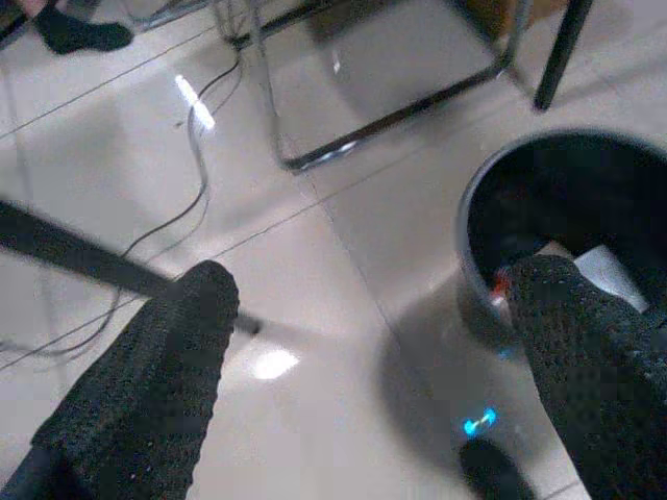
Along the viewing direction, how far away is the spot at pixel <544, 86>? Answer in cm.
75.5 cm
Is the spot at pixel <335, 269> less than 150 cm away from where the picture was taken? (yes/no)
Yes
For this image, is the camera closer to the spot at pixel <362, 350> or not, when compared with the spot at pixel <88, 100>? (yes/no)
Yes
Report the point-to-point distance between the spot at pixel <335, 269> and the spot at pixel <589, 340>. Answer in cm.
69.8 cm
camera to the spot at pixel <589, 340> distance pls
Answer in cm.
7.1 cm
